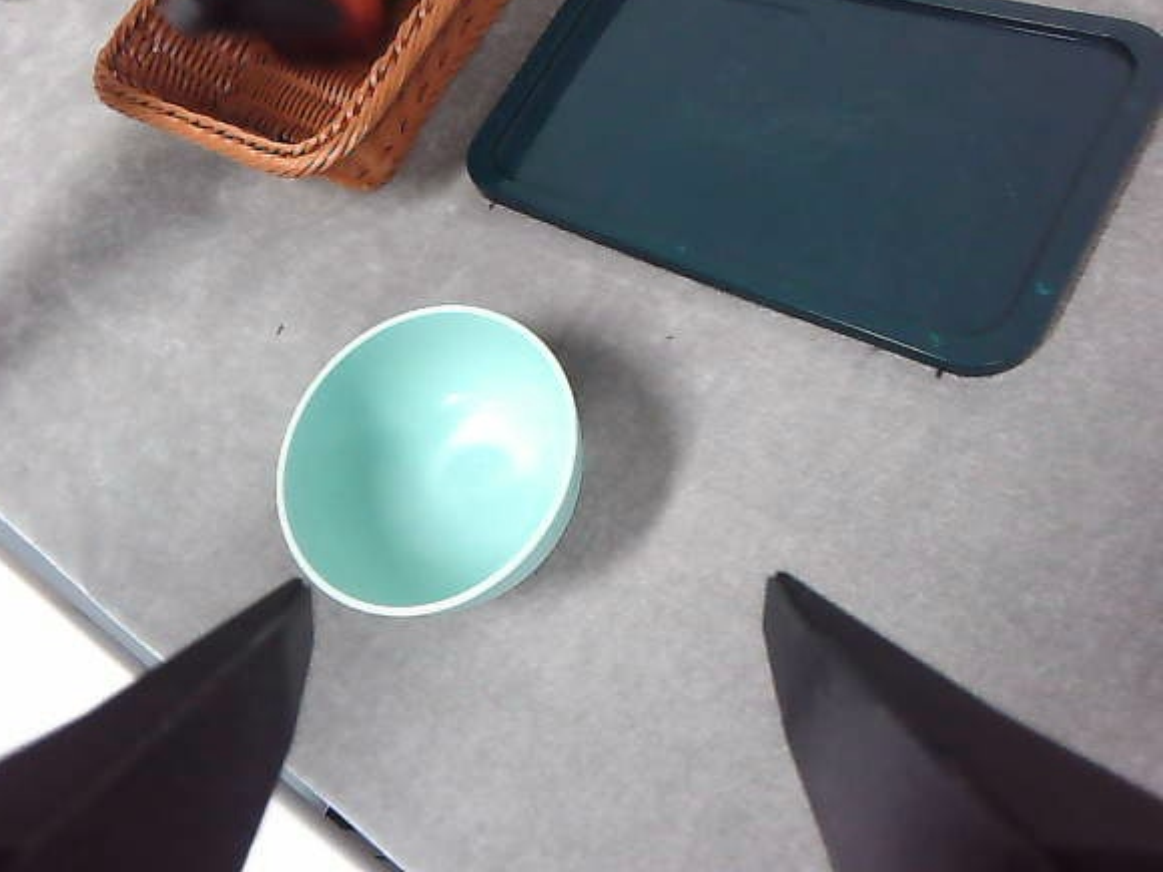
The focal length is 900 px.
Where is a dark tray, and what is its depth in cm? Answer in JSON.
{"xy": [823, 133], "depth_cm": 38.7}
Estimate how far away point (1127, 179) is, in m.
0.339
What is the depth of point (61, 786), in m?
0.075
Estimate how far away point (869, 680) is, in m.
0.091
